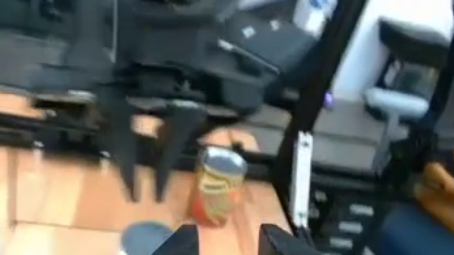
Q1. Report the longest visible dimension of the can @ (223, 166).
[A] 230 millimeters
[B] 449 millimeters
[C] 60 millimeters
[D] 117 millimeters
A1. D

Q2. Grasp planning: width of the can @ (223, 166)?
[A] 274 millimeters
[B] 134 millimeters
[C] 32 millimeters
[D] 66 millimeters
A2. D

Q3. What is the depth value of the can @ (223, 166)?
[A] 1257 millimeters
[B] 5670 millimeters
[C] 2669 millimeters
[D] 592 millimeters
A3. D

